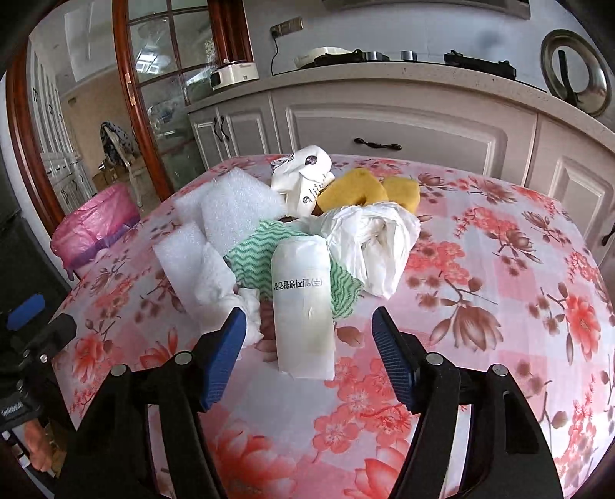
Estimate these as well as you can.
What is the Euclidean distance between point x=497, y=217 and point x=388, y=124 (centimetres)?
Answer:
Just about 34.4 cm.
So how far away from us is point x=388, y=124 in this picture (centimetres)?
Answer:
47.0 cm or so.
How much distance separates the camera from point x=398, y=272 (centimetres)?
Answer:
Approximately 17.4 cm.
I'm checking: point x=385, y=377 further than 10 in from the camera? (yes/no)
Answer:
no
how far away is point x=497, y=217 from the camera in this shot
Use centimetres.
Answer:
About 24.5 cm.
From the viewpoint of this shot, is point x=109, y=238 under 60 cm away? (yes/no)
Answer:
yes
